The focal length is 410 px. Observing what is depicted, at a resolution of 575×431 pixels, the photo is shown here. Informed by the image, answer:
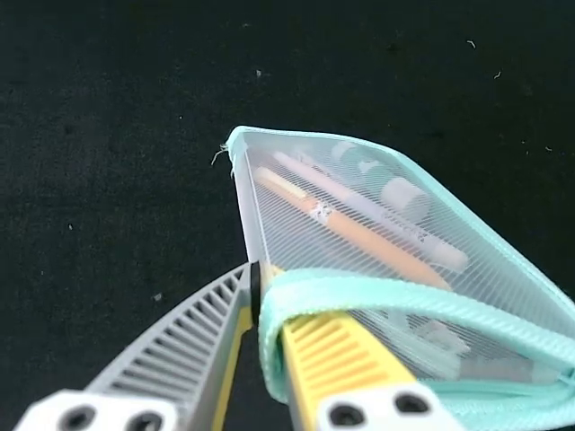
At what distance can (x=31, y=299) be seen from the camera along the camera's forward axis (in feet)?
0.85

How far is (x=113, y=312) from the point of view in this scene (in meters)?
0.26

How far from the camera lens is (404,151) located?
1.031 feet

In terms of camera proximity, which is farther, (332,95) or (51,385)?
(332,95)

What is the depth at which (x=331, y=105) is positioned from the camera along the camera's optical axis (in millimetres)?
324

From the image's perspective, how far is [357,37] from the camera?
348mm

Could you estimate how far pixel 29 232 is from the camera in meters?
0.27

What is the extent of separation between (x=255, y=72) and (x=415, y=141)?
0.452 feet

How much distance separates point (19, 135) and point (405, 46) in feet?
1.02

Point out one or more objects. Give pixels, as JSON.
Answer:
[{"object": "pens", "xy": [359, 232]}]

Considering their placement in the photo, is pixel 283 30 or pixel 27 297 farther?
pixel 283 30

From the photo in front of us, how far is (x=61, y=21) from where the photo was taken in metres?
0.33

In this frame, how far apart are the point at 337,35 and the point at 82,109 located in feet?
0.70

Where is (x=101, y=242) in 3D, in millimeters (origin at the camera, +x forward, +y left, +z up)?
(275, 118, -22)

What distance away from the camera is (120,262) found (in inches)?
10.69

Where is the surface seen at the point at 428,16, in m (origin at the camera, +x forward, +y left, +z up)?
(0.361, -0.132, 0.170)

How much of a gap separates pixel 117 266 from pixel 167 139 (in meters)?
0.10

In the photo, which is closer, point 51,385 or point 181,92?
point 51,385
